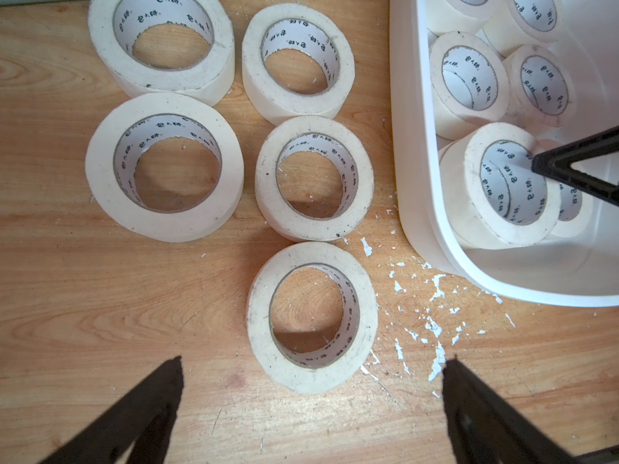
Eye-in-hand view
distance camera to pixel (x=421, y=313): 28.2 cm
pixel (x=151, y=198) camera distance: 23.2 cm
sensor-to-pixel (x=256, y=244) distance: 25.4 cm
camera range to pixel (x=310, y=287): 26.2 cm
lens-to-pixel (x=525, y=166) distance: 26.1 cm
